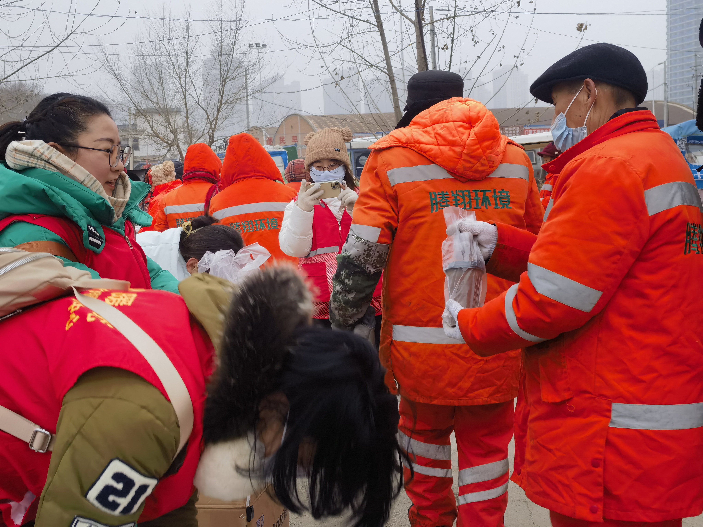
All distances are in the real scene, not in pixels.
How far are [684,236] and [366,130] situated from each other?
79.7ft

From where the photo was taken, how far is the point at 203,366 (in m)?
1.19

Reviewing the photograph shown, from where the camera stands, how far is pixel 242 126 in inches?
1289

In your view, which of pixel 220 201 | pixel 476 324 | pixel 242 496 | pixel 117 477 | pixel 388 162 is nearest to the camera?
pixel 117 477

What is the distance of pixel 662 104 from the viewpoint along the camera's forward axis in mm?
40844

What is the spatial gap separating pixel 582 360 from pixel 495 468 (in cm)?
104

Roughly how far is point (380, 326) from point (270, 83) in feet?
57.9

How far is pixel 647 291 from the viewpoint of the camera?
154 cm

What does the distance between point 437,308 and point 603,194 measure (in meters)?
0.99

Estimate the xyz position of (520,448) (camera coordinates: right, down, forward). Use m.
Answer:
(0.70, 0.76, 2.28)

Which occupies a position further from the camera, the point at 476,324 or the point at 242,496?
the point at 476,324

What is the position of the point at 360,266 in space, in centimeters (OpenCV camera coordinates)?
(4, 1, 245)

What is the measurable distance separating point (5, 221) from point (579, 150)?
179 centimetres

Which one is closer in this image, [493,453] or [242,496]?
[242,496]

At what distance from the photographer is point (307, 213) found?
325cm

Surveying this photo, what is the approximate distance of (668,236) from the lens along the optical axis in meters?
1.53

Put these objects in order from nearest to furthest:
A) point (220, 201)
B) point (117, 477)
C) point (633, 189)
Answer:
1. point (117, 477)
2. point (633, 189)
3. point (220, 201)

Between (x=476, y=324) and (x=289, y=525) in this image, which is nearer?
(x=476, y=324)

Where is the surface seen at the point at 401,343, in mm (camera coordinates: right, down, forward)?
(225, 360, 2490)

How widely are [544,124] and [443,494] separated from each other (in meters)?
27.6

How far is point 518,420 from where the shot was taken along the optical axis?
6.69ft

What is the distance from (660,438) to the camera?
1534mm

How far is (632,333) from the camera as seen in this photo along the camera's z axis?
5.10 ft
